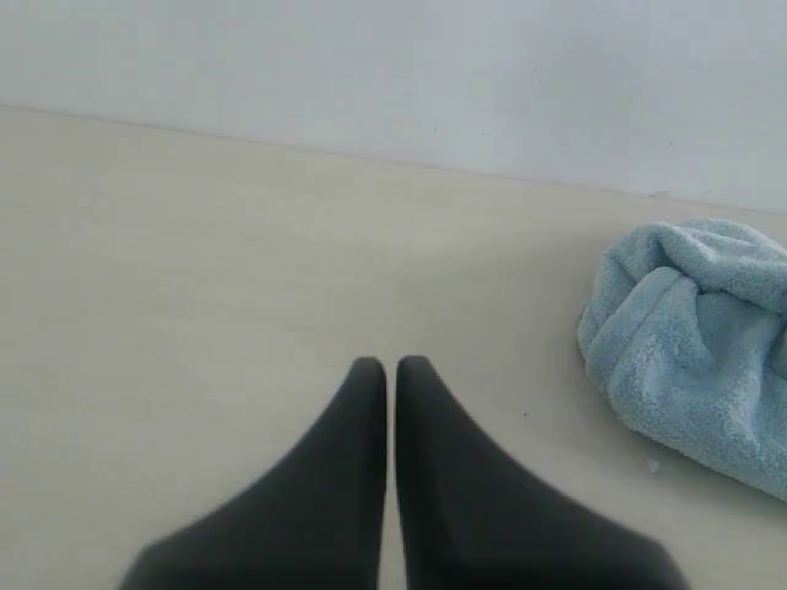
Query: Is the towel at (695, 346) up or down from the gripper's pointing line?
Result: down
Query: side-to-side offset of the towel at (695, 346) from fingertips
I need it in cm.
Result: right 17.0
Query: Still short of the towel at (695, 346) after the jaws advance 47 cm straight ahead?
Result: no
